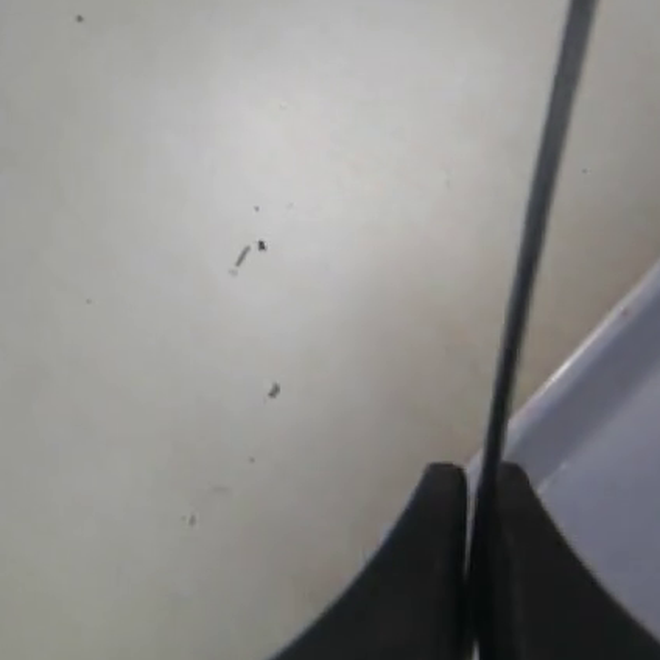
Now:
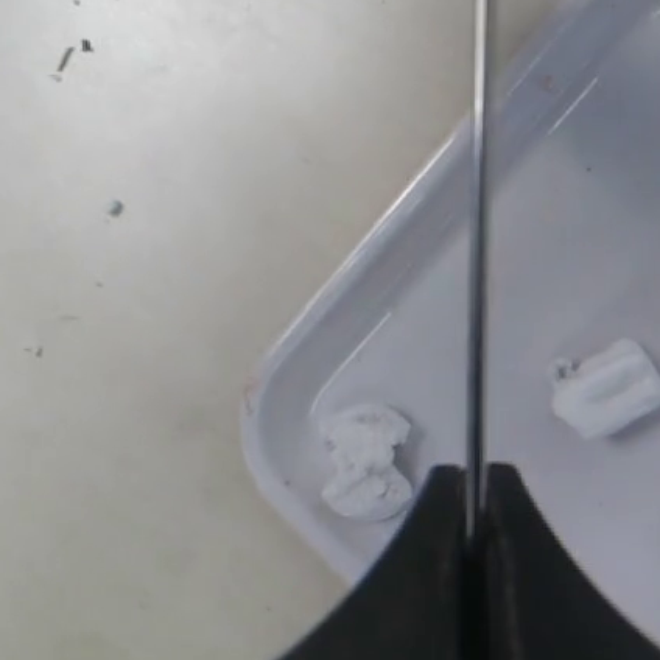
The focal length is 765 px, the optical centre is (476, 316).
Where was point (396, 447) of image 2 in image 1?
hidden
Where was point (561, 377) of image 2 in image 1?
out of view
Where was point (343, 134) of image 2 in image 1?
[484, 329]
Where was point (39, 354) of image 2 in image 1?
[192, 522]
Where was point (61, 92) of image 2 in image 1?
[235, 285]
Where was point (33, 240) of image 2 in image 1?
[199, 416]
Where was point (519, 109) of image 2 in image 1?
[657, 314]
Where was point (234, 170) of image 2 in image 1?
[381, 359]
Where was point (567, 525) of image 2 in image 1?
out of view
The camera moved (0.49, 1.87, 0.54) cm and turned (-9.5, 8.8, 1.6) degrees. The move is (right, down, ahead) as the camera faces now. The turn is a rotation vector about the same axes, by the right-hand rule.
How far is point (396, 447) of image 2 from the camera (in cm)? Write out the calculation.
In image 1: hidden, so can't triangulate
Estimated depth ≈ 21.8 cm
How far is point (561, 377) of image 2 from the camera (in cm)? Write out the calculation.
In image 1: out of view, so can't triangulate
Estimated depth ≈ 20.3 cm
